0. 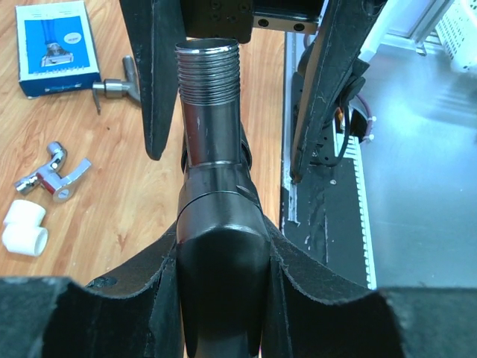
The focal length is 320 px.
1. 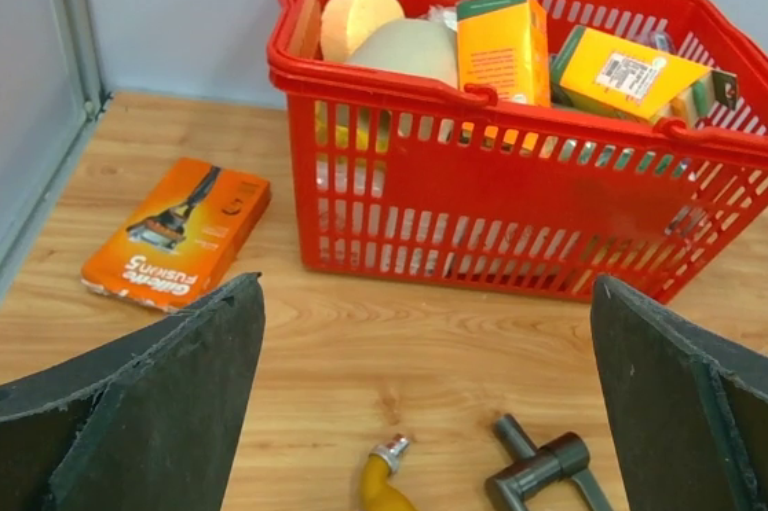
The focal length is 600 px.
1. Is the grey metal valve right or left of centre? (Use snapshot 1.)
Right.
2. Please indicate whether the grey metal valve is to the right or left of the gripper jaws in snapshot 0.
Left.
